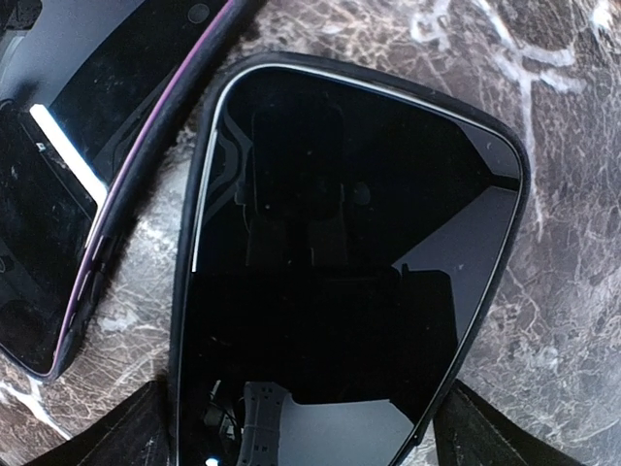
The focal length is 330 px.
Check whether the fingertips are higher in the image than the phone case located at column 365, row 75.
no
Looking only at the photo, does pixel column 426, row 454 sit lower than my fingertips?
yes
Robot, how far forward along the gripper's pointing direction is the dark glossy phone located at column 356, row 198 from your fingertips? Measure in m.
0.007 m
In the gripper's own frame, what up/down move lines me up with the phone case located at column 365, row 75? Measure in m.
0.090 m up
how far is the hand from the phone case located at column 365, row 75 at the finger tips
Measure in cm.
9.2 cm
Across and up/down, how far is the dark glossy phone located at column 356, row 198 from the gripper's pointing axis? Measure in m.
0.012 m right, 0.063 m up
